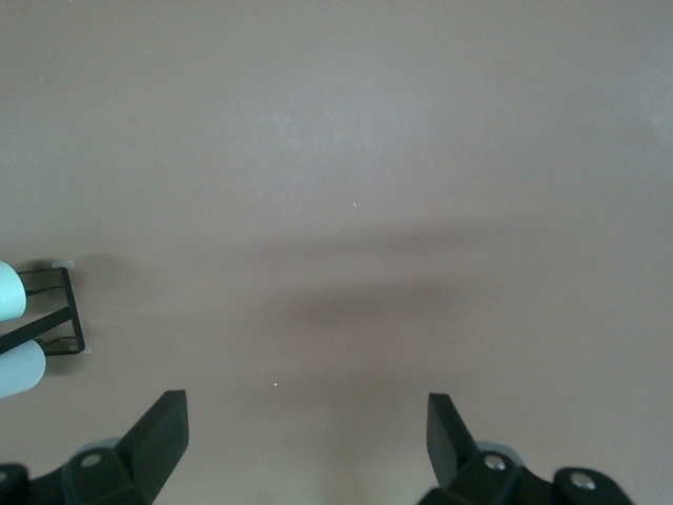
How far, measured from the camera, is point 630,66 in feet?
1.736

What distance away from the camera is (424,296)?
59.2 centimetres

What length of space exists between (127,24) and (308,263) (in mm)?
394

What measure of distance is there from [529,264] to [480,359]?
15.8cm

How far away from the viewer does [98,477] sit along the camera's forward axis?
100 mm

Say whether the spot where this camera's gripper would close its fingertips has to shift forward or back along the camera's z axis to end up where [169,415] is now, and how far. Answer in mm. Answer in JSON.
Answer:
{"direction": "back", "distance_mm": 31}

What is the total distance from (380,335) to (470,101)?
1.144 ft

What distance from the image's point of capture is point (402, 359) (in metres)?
0.611

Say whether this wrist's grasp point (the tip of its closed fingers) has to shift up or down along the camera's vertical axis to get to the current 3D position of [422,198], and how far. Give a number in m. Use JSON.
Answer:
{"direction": "up", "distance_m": 0.137}

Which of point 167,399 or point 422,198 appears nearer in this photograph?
point 167,399

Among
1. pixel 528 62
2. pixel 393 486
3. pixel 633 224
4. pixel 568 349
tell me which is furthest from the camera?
pixel 393 486

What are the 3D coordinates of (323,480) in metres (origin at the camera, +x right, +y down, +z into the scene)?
(-0.026, 0.365, 0.652)

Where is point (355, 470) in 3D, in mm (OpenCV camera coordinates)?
(27, 347, 648)

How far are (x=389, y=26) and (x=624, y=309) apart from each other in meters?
0.521

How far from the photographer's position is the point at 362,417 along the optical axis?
63.0 cm

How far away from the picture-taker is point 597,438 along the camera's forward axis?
0.633 metres

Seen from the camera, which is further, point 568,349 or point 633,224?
point 568,349

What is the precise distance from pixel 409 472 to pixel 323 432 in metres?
0.155

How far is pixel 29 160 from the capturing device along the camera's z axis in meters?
0.560

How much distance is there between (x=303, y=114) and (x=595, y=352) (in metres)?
0.552

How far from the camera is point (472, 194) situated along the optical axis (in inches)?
22.15

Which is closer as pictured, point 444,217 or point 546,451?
point 444,217

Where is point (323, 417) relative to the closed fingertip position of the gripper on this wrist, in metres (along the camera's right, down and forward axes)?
(-0.014, 0.193, 0.467)

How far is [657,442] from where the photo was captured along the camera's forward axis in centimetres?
63.3

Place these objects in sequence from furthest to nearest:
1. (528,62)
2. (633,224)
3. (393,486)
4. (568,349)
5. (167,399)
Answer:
(393,486)
(568,349)
(633,224)
(528,62)
(167,399)

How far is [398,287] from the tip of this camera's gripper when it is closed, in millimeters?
437

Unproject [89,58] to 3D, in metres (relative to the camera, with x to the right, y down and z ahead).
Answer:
(-0.331, -0.260, 0.534)
